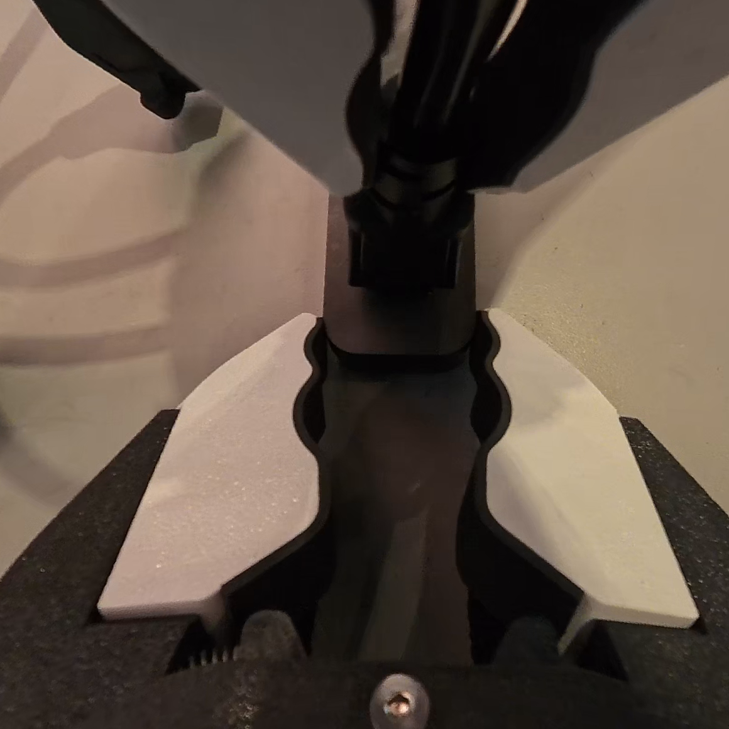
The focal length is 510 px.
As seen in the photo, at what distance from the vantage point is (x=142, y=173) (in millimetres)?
166

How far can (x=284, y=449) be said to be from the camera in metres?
0.09

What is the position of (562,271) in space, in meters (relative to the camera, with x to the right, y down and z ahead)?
(0.061, -0.028, 0.149)

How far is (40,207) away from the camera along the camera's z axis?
16.5 cm

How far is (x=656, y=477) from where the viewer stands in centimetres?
7.7

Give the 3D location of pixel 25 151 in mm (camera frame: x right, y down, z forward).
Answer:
(-107, -68, 170)

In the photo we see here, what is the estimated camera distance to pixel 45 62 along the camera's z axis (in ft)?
0.58

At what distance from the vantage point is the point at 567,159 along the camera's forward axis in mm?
62

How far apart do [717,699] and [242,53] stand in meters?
0.08

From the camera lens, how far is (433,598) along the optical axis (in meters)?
0.13

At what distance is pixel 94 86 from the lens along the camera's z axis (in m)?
0.17

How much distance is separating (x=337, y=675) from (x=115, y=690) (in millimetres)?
24

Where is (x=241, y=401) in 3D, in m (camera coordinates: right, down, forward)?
(-0.022, 0.007, 0.097)

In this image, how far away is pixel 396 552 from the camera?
5.30 inches
